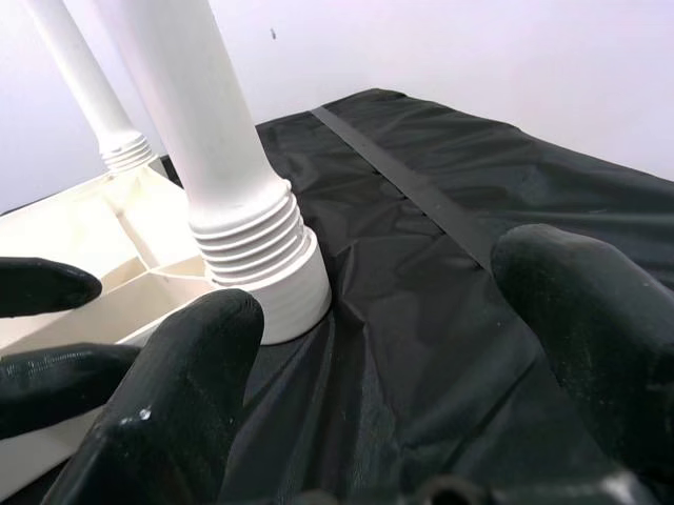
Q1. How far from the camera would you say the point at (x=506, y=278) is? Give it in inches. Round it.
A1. Around 4 in.

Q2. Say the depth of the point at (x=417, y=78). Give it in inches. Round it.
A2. That's 23 in.

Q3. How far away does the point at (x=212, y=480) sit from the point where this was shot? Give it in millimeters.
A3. The point at (x=212, y=480) sits about 72 mm away.

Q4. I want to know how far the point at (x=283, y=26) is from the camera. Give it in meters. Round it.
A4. The camera is 0.54 m from the point at (x=283, y=26).

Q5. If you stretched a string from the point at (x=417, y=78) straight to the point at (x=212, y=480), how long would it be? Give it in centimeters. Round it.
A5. Roughly 60 cm in a straight line.

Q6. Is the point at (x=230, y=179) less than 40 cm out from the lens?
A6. yep

